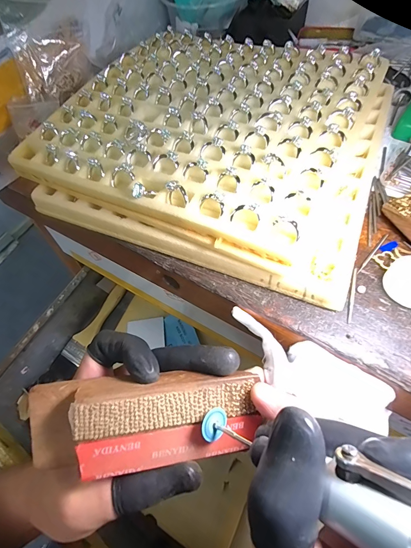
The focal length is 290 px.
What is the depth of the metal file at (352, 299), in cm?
19.0
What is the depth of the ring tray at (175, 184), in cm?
26.6
